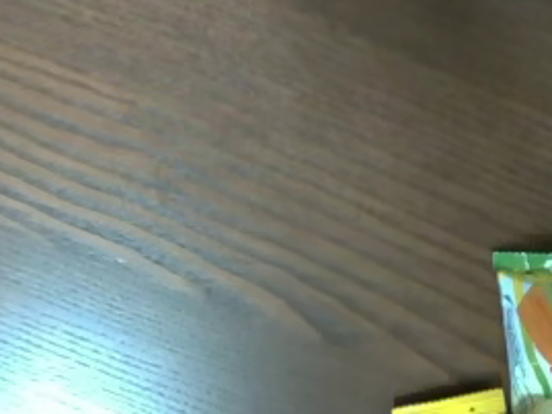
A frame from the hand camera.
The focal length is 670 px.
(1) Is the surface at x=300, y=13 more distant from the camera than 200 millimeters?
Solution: Yes
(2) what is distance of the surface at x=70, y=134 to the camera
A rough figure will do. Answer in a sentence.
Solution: The depth of the surface at x=70, y=134 is 310 millimeters.
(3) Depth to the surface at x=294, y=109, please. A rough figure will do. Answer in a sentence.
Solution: The surface at x=294, y=109 has a depth from the camera of 317 millimeters.
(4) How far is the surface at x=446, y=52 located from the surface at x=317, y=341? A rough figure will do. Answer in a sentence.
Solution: The surface at x=446, y=52 and the surface at x=317, y=341 sit about 153 millimeters from each other.
